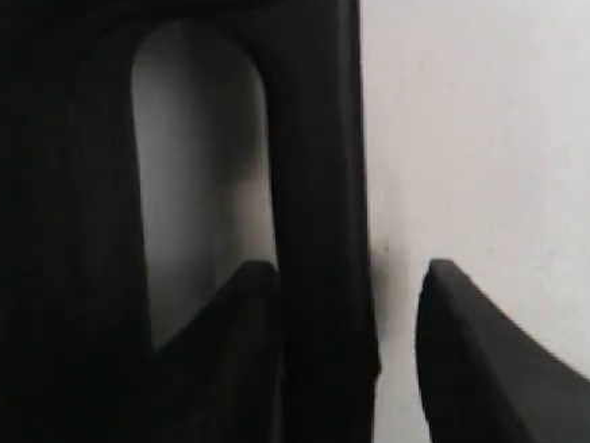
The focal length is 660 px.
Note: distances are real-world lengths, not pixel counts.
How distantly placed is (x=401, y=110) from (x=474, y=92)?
15 millimetres

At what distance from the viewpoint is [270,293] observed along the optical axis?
10.8 centimetres

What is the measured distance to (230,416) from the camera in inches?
3.17

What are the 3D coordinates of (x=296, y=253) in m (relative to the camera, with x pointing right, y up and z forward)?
(0.000, -0.005, 0.098)

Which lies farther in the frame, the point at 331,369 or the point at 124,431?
the point at 331,369

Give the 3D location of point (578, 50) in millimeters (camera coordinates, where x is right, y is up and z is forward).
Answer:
(54, 32, 122)

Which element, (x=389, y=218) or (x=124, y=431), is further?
(x=389, y=218)

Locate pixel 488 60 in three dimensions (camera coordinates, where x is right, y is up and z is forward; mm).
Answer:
(37, 31, 123)

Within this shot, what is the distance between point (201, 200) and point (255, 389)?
0.045 metres

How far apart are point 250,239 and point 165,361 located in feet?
0.171

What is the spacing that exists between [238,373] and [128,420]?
0.062 ft

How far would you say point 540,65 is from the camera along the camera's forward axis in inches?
4.85

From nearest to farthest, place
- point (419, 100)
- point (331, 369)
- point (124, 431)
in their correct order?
point (124, 431)
point (331, 369)
point (419, 100)

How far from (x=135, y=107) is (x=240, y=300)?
1.86 inches

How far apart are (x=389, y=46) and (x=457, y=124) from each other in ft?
0.067

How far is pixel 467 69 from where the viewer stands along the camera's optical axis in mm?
124

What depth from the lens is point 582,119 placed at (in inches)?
4.96

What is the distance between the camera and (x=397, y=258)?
0.137 metres

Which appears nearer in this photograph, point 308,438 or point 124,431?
point 124,431

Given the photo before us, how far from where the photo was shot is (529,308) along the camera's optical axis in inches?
5.48

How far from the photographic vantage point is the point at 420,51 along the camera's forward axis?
4.85 inches

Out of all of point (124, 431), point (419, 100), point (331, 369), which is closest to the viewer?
point (124, 431)

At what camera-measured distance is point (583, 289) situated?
137 mm
